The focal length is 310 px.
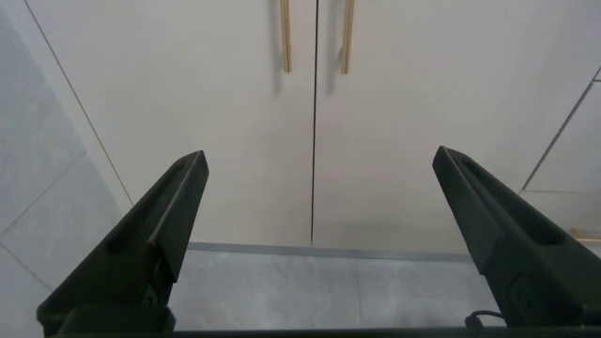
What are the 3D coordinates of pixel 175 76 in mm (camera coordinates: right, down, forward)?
(-192, -150, 466)

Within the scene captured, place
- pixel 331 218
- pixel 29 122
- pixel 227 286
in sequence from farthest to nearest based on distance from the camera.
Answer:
pixel 227 286 > pixel 331 218 > pixel 29 122

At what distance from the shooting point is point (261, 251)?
0.826m

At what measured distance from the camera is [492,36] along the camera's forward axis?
40.8 centimetres

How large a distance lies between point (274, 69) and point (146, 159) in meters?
0.312

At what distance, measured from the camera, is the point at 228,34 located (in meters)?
0.422

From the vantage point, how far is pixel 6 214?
0.433m

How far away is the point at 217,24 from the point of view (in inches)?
16.30

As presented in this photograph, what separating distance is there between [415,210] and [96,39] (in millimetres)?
641

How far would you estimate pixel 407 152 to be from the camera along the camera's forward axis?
544 millimetres

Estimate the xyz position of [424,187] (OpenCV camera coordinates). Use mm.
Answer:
(247, 27, 598)

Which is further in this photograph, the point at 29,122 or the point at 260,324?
the point at 260,324

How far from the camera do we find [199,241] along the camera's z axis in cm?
74.0

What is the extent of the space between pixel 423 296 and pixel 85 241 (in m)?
0.766

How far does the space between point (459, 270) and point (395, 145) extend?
47.9 centimetres

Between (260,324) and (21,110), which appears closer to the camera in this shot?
(21,110)

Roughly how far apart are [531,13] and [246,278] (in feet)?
2.512

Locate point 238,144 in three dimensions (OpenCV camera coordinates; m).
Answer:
(-0.111, -0.053, 0.546)

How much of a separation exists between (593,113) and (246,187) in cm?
60.7

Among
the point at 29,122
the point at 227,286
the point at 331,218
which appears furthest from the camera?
the point at 227,286

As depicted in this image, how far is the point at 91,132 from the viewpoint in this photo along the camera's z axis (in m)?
0.544

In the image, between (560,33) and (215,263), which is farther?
(215,263)

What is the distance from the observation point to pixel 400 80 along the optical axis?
17.94 inches
